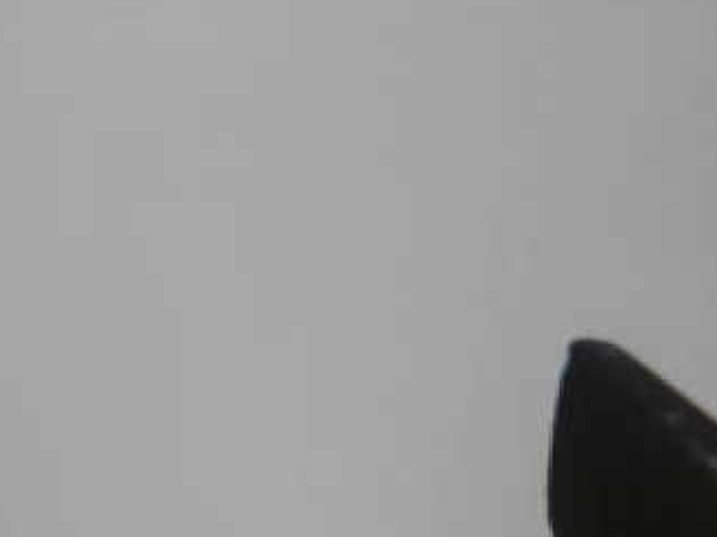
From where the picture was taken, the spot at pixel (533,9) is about 457mm away.
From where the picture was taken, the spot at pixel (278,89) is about 424mm away.
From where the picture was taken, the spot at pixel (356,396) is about 354mm away.
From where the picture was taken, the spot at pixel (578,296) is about 380mm away.
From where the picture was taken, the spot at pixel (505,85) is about 432mm away.
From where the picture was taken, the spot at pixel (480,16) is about 453mm away.
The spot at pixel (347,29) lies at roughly 443mm from the camera.
